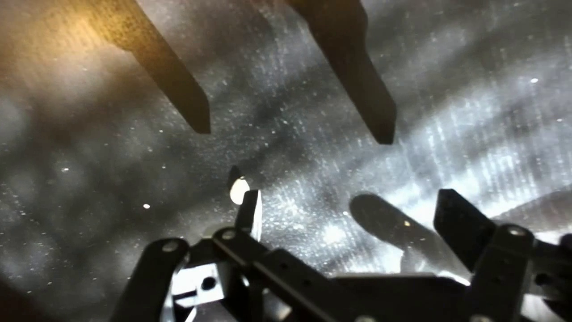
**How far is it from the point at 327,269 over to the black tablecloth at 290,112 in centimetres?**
They're about 10.0 centimetres apart.

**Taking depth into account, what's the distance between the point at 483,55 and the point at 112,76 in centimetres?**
I'd say 18.1 centimetres.

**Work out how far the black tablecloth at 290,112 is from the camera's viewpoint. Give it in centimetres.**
16.9 centimetres from the camera.

